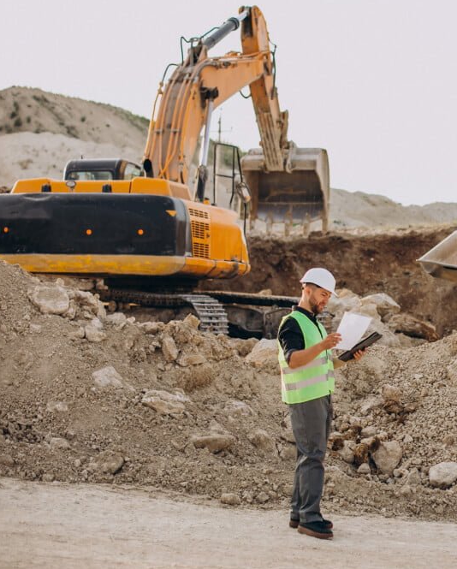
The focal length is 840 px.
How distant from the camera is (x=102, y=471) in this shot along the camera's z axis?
17.8 ft

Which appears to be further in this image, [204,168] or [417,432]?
[204,168]

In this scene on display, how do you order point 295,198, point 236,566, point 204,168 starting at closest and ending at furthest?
1. point 236,566
2. point 204,168
3. point 295,198

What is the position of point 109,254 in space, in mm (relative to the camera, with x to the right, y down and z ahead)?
(-1369, -344, 9614)

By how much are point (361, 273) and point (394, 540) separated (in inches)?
521

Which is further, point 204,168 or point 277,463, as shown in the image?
point 204,168

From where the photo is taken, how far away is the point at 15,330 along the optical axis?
6665mm

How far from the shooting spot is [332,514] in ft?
16.9

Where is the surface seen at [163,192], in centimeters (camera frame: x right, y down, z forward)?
(-75, -106, 961)

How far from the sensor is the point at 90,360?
6.51 m

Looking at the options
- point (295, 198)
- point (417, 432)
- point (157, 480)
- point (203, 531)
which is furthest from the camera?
point (295, 198)

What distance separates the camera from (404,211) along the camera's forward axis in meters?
67.6

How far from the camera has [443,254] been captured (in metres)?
5.45

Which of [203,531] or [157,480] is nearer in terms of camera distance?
[203,531]

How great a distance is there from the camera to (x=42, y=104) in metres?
58.6

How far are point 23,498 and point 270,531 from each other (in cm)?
141

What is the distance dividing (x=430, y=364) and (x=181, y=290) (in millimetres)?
4439

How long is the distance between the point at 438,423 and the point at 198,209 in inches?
177

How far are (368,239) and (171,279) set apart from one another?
8.17m

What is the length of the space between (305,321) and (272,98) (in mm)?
9869

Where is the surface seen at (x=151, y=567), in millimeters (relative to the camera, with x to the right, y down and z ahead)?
(-311, 1151, 3426)

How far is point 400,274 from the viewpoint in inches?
668

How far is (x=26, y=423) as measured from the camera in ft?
19.2
